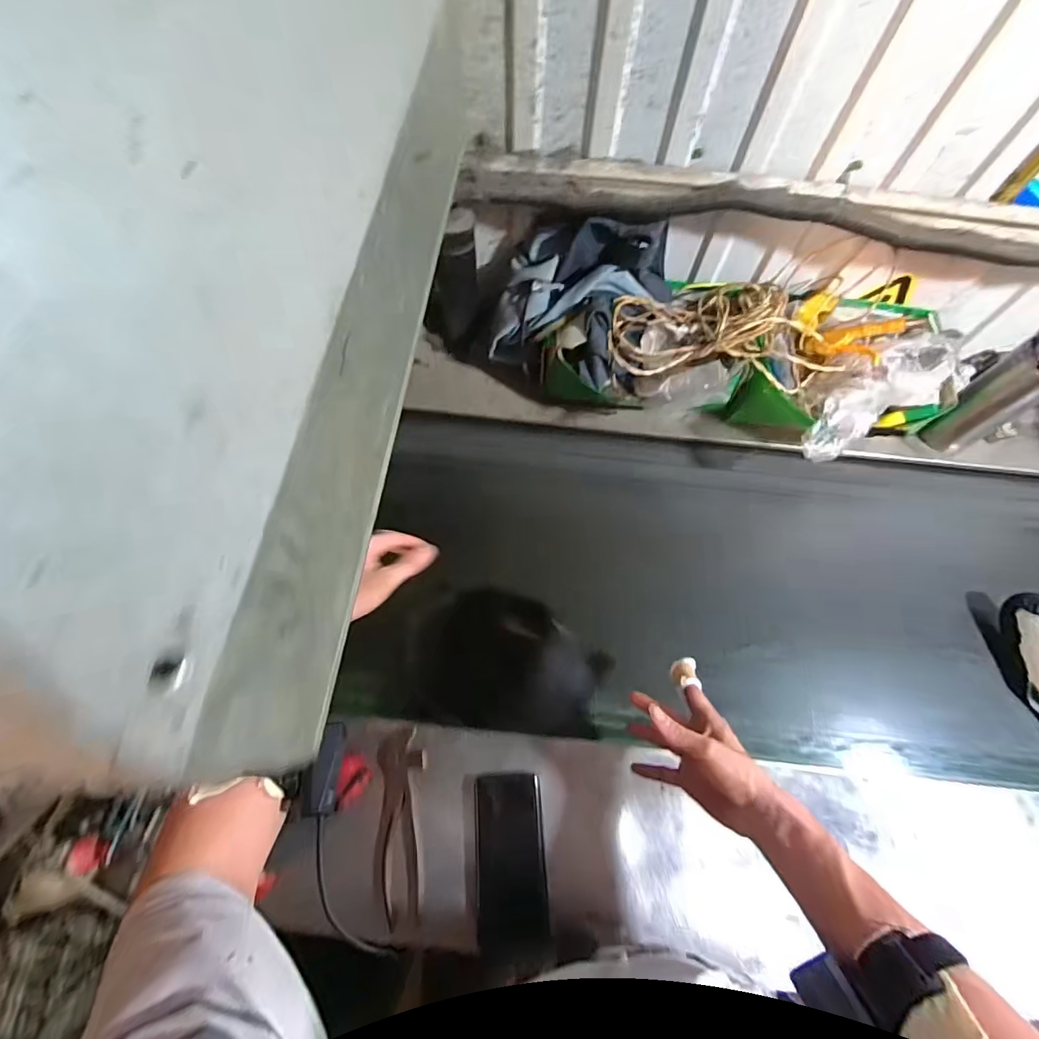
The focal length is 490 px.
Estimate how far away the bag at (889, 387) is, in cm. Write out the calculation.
Edges: (802, 439), (959, 360)
Physical size parallel to the image plane ≈ 26.7 cm
Size in the image = √((959 - 802)² + (439 - 360)²) = 176 px
Depth = focal length × physical size / size in the image = 490 × 26.7 / 176 = 74.3 cm
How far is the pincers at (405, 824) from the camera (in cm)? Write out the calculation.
Edges: (398, 726), (395, 939)
Physical size parallel to the image plane ≈ 25.8 cm
Size in the image = √((398 - 395)² + (939 - 726)²) = 213 px
Depth = focal length × physical size / size in the image = 490 × 25.8 / 213 = 59.4 cm
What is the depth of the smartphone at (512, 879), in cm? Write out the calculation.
Edges: (511, 772), (513, 962)
Physical size parallel to the image plane ≈ 22.5 cm
Size in the image = √((513 - 511)² + (962 - 772)²) = 190 px
Depth = focal length × physical size / size in the image = 490 × 22.5 / 190 = 58.0 cm
